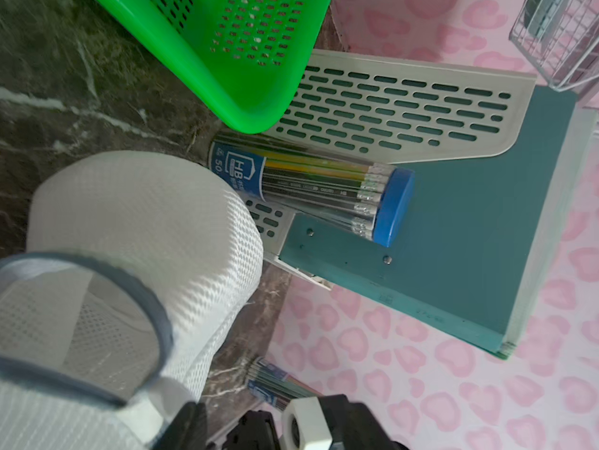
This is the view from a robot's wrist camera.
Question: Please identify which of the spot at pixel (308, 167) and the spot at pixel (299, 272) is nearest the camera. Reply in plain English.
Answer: The spot at pixel (308, 167), by the look of it.

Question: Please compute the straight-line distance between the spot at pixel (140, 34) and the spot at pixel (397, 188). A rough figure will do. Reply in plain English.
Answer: 21 cm or so.

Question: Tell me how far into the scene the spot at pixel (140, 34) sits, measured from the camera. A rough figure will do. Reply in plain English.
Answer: Close to 14 cm.

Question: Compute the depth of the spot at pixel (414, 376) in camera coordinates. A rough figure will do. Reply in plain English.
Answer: The spot at pixel (414, 376) sits about 68 cm away.

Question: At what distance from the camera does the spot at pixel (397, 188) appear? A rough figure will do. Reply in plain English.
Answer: It's about 27 cm away.

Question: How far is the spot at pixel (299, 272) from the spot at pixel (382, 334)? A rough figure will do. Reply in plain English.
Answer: Close to 36 cm.

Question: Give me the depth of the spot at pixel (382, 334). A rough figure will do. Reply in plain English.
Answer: Roughly 71 cm.

